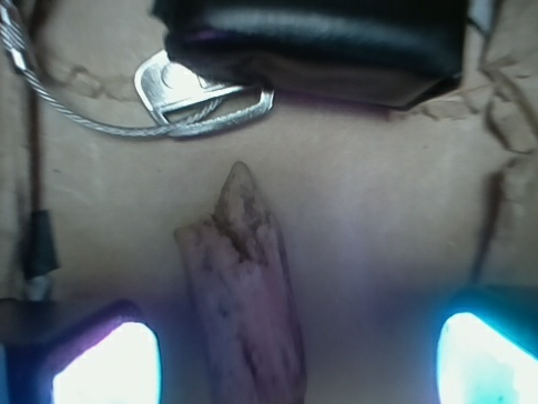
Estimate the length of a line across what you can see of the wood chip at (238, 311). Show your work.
Physical size ≈ 2.1 cm
Edge pixels: (197, 320), (293, 301)
Size in pixels = √((293 - 197)² + (320 - 301)²) = 98 px
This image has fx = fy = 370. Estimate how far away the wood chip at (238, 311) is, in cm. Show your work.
Depth = focal length × physical size / size in pixels = 370 × 2.1 / 98 = 7.9 cm
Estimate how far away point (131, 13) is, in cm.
7.6
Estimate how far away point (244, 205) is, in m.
0.078
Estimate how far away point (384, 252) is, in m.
0.088
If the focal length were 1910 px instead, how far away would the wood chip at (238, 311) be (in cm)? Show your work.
Depth = focal length × physical size / size in pixels = 1910 × 2.1 / 98 = 40.9 cm
